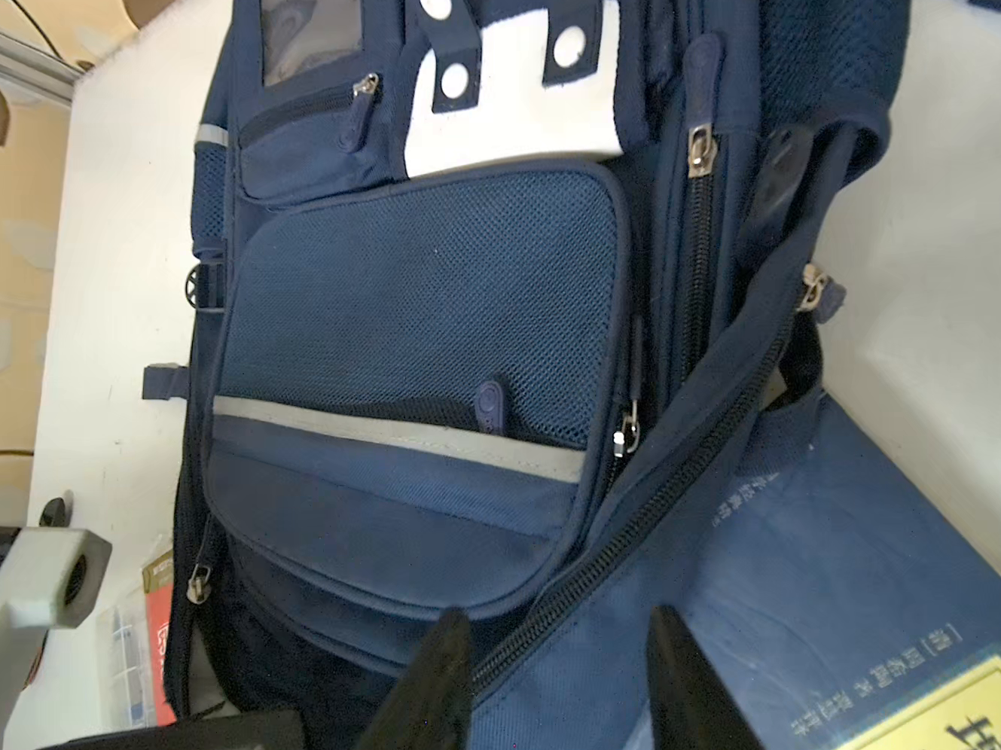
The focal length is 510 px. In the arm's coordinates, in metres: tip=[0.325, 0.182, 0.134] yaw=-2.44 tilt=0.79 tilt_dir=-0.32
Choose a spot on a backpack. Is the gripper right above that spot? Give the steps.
Backpack: pixel (544, 120)
Spot straight below the gripper: (644, 577)
Error right in the image ≈ -0.037 m
Error up in the image ≈ 0.149 m
Image right, in the arm's axes = (cos(yaw), sin(yaw)) = (cos(-2.44), sin(-2.44)) = (-0.764, -0.645)
Image up, in the arm's axes = (-sin(yaw), cos(yaw)) = (0.645, -0.764)
Move = error right × image right + error up × image up = -0.037 × (-0.764, -0.645) + 0.149 × (0.645, -0.764) = (0.124, -0.090) m
Target = tip + move = (0.325, 0.182) + (0.124, -0.090) = (0.449, 0.092) m
Distance to move = √(0.124² + (-0.090)²) = 0.153 m
Lined up (within 0.02 m)? 0.153 ≥ 0.02, so no
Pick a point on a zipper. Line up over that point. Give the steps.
Zipper: pixel (358, 96)
Spot straight below the gripper: (644, 577)
Error right in the image ≈ -0.140 m
Error up in the image ≈ 0.193 m
Image right, in the arm's axes = (cos(yaw), sin(yaw)) = (cos(-2.44), sin(-2.44)) = (-0.764, -0.645)
Image up, in the arm's axes = (-sin(yaw), cos(yaw)) = (0.645, -0.764)
Move = error right × image right + error up × image up = -0.140 × (-0.764, -0.645) + 0.193 × (0.645, -0.764) = (0.231, -0.057) m
Target = tip + move = (0.325, 0.182) + (0.231, -0.057) = (0.556, 0.125) m
Distance to move = √(0.231² + (-0.057)²) = 0.238 m
Already lined up (within 0.02 m)? 0.238 ≥ 0.02, so no
